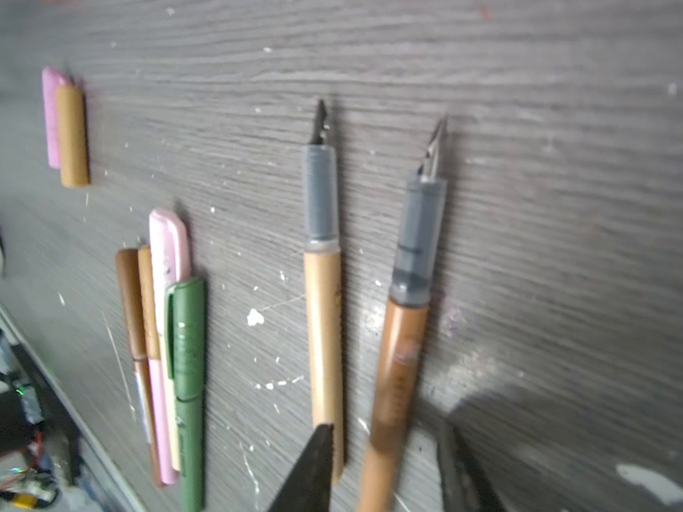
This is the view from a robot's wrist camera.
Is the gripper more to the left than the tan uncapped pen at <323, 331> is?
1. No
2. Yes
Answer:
1. No
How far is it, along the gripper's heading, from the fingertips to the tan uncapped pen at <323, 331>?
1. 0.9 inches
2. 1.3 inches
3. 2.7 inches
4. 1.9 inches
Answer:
1. 0.9 inches
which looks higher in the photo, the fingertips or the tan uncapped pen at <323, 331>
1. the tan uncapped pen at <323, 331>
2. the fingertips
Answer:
1. the tan uncapped pen at <323, 331>
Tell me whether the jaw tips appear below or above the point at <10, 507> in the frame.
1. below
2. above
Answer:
2. above
